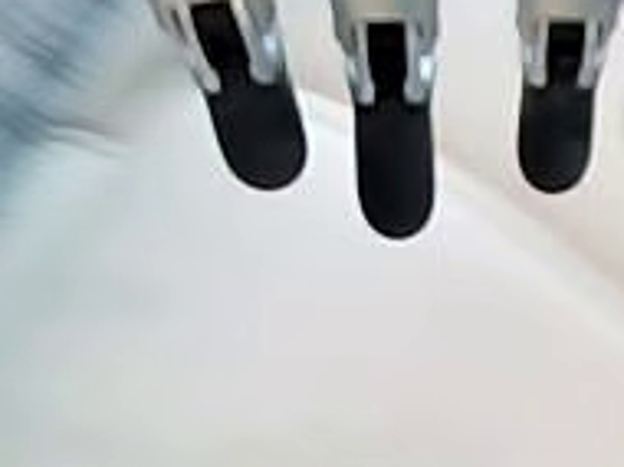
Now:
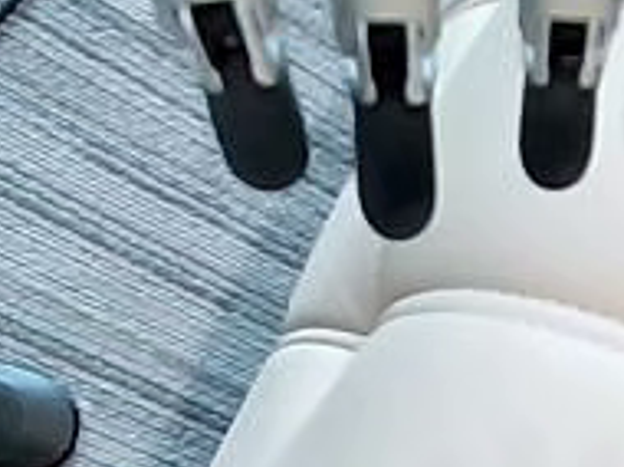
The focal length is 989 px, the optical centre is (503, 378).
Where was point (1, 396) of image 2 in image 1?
out of view
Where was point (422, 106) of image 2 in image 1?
on the gripper
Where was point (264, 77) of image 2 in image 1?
on the gripper
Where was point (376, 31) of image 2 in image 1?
on the gripper
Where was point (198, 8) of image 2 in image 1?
on the gripper
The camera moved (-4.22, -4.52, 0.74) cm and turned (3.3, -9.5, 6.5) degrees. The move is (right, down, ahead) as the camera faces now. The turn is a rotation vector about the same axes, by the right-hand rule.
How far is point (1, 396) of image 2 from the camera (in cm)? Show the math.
Same point in image 1: out of view, so can't triangulate
Depth by eye ~ 54.9 cm
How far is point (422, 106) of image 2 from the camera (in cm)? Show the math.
Same point in image 1: it moves with the camera, so can't triangulate
Depth by eye ~ 17.0 cm
